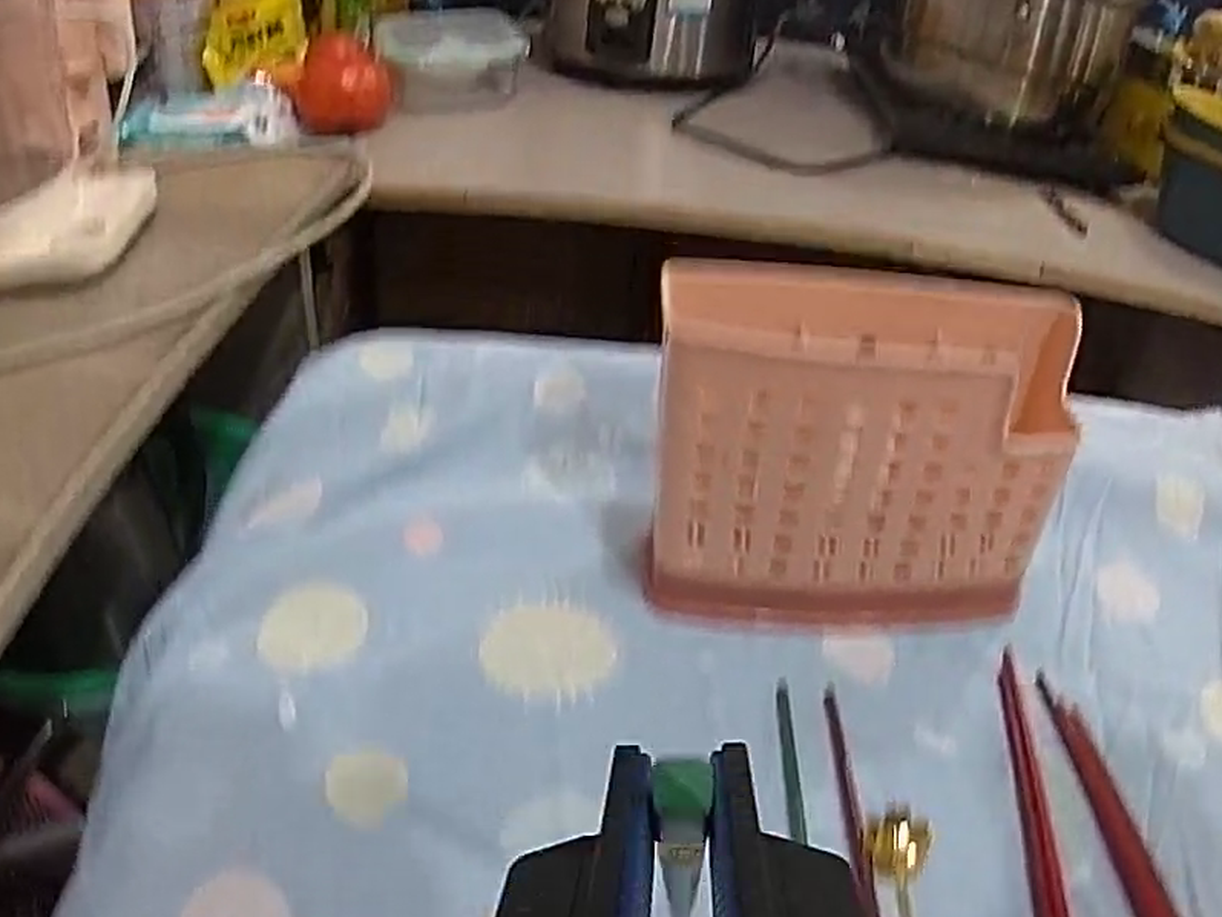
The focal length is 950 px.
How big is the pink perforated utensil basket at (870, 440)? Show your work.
Real span: about 15.6 cm
Edge pixels: (855, 621), (873, 275)
Span in the image = sqrt((873 - 855)^2 + (621 - 275)^2) = 346 px
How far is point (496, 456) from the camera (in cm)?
49.4
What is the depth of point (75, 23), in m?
0.515
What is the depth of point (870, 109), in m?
1.000
